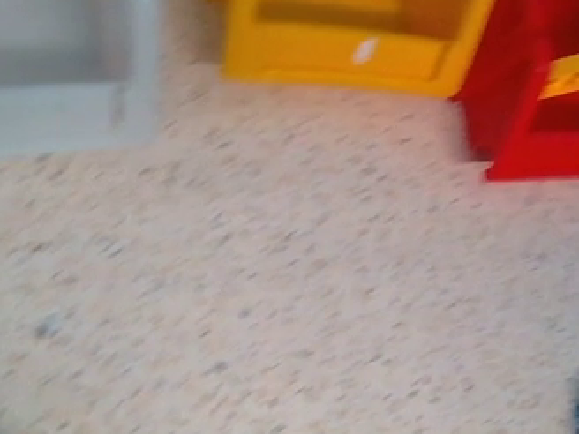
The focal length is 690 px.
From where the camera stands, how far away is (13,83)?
0.301m

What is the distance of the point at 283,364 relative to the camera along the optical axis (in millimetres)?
314

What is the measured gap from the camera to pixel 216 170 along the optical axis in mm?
324

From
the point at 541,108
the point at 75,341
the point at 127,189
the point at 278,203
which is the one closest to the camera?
the point at 75,341

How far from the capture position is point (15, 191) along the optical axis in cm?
29.4

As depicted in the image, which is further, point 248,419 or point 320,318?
point 320,318

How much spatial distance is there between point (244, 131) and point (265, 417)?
0.437 ft

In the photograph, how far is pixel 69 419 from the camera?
0.281m

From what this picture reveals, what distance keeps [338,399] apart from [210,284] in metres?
0.080

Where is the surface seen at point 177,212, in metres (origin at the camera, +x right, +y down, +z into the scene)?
(-0.050, -0.002, 0.314)

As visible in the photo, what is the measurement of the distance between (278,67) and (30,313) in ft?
0.484

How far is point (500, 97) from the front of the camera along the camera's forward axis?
1.098 feet

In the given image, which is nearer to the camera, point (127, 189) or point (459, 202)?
point (127, 189)

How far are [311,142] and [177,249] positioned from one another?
0.086 m

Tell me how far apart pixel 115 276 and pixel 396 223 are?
0.140 m

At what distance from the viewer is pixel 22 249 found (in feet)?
0.950

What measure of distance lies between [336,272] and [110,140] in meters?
0.121

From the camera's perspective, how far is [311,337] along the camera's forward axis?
32.1cm

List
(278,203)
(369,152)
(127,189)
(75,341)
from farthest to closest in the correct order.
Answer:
(369,152) > (278,203) > (127,189) > (75,341)

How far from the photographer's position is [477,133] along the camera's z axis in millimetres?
362

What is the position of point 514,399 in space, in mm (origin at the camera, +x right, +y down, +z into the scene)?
(118, 95, 349)

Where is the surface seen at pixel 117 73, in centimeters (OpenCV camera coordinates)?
(-7.2, -6.1, 29.8)

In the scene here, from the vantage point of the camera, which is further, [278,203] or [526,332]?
[526,332]
